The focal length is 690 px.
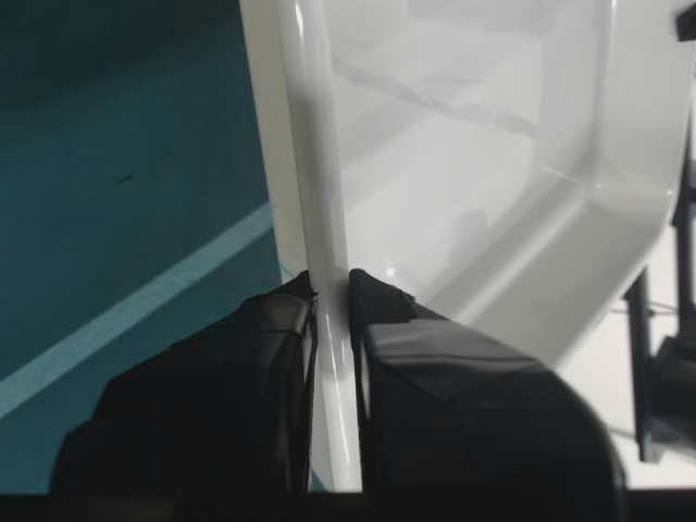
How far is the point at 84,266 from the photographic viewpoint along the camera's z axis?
23.6 centimetres

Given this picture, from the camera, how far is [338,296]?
0.147 m

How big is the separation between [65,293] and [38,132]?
54 millimetres

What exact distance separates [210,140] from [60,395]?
10.6 centimetres

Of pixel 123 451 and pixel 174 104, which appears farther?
pixel 174 104

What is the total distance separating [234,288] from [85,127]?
88 millimetres

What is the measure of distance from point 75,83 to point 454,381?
7.06 inches

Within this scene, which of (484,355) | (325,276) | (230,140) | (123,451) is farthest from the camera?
(230,140)

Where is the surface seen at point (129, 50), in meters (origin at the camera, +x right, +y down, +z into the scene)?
(-0.069, -0.069, 0.232)

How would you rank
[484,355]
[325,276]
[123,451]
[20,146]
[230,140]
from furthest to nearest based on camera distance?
[230,140]
[20,146]
[325,276]
[484,355]
[123,451]

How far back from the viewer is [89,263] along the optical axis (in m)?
0.237

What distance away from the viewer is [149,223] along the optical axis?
250mm

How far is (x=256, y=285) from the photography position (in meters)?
0.290

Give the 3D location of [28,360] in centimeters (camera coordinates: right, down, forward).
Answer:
(-10.2, 3.4, 22.9)

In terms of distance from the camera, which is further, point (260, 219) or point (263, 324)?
point (260, 219)

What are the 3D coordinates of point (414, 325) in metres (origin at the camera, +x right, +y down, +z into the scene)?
(0.014, 0.012, 0.118)

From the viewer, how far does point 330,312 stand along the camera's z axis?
5.81 inches

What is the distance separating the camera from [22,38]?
8.20 inches

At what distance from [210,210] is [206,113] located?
3.7cm

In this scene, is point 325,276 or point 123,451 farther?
point 325,276

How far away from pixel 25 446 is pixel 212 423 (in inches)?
7.22

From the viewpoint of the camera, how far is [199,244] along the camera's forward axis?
26.6cm

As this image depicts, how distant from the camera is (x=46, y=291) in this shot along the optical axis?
22.8cm
